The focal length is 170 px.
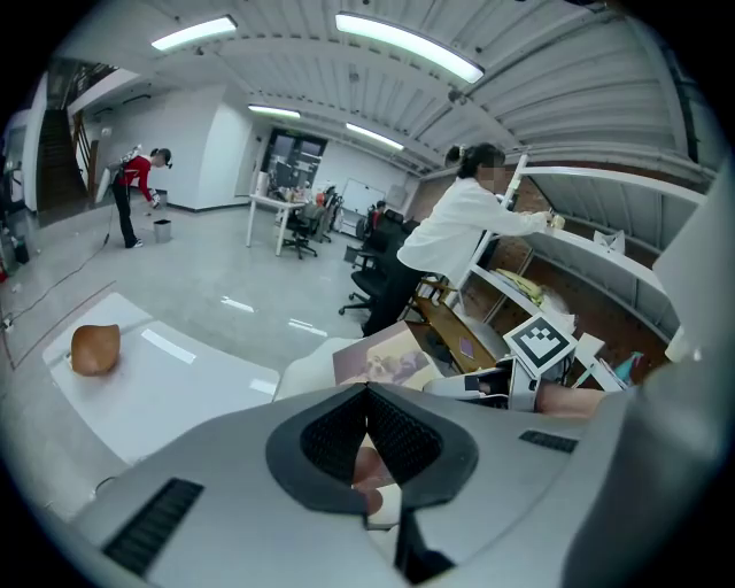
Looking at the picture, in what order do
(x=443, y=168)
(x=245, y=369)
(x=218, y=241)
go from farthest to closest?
(x=443, y=168) → (x=218, y=241) → (x=245, y=369)

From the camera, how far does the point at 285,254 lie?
2480 mm

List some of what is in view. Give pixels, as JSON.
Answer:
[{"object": "book", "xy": [385, 358]}]

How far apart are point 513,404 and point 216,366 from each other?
0.78 metres

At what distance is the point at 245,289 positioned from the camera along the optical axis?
58.88 inches

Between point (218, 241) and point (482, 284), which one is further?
point (218, 241)

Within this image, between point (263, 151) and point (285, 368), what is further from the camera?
point (263, 151)

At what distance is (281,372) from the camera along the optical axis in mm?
1005

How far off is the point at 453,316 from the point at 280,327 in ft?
4.28

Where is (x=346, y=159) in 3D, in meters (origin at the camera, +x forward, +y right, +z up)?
(4.116, -0.571, 3.882)

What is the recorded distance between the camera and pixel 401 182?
4.50m

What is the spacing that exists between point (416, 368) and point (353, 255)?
3126 millimetres

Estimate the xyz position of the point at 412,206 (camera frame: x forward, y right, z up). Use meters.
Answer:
(4.579, 1.327, 2.619)

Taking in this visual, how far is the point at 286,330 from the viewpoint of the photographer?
132.4 cm

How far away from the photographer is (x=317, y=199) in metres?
2.39

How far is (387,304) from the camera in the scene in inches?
42.87

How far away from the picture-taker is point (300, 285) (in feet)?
6.40

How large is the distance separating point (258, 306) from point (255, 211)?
4.08m
